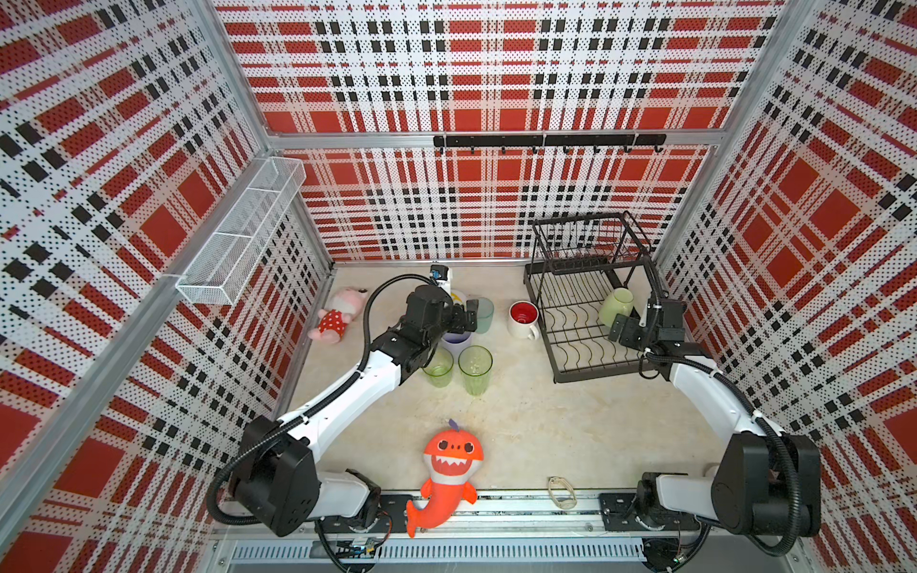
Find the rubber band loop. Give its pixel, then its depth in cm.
(565, 504), 74.4 cm
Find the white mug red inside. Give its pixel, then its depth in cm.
(524, 315), 106.6 cm
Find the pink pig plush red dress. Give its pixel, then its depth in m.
(334, 321), 1.003 m
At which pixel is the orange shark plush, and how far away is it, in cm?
(451, 457), 75.5 cm
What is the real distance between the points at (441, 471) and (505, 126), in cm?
83.8
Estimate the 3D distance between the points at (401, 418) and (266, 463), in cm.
45.4
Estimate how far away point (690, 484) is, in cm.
56.0
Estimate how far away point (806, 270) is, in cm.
71.1
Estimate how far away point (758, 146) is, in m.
0.835
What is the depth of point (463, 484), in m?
0.734
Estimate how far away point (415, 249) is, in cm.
126.6
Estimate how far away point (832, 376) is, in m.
0.660
